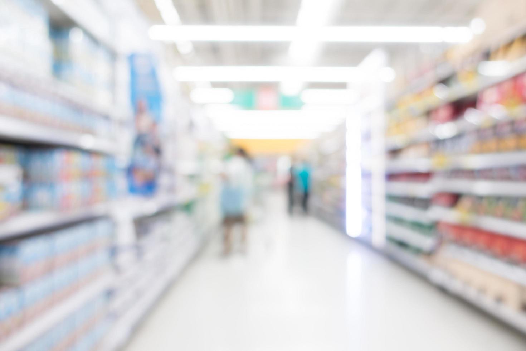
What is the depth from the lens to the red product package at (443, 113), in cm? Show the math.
Opposite edges: (429, 117), (454, 110)
Physical size parallel to the image plane ≈ 27.4 cm
Size in pixels = sqrt((454 - 429)^2 + (117 - 110)^2) = 26 px
Focal length ≈ 340 px
Depth = focal length * physical size / size in pixels = 340 * 27.4 / 26 = 358.3 cm
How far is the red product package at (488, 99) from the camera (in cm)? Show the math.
Opposite edges: (477, 98), (500, 98)
Physical size parallel to the image plane ≈ 19.6 cm
Size in pixels = 500 - 477 = 23 px
Depth = focal length * physical size / size in pixels = 340 * 19.6 / 23 = 289.7 cm
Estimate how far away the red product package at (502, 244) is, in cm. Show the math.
Opposite edges: (491, 246), (512, 246)
Physical size parallel to the image plane ≈ 17.2 cm
Size in pixels = 512 - 491 = 21 px
Depth = focal length * physical size / size in pixels = 340 * 17.2 / 21 = 278.5 cm
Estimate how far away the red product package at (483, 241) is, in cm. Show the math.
Opposite edges: (483, 230), (483, 250)
Physical size parallel to the image plane ≈ 17.1 cm
Size in pixels = 250 - 230 = 20 px
Depth = focal length * physical size / size in pixels = 340 * 17.1 / 20 = 290.7 cm
